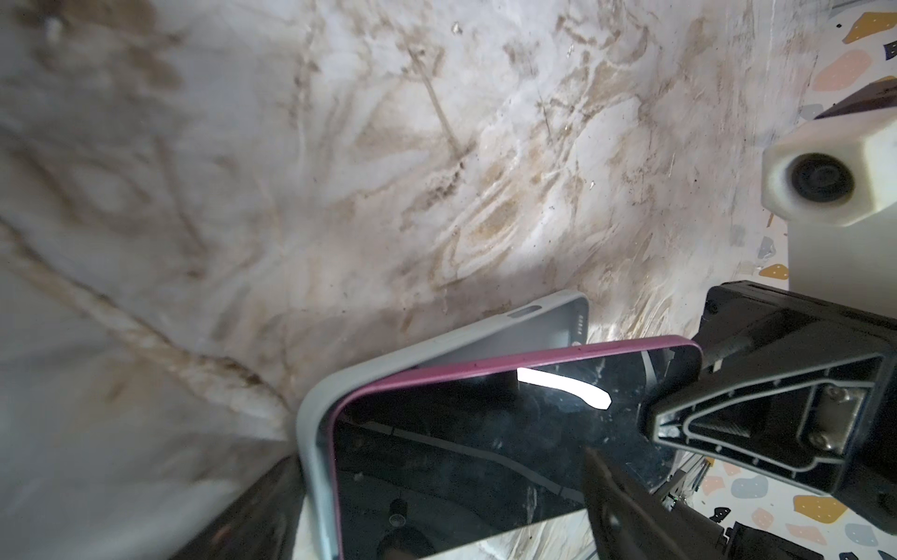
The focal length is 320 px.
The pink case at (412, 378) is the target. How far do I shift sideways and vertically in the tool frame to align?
left by 8 millimetres; up by 24 millimetres
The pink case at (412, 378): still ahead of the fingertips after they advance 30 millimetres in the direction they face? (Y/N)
N
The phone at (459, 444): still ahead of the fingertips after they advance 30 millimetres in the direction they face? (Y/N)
N
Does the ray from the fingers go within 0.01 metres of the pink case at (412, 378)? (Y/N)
N
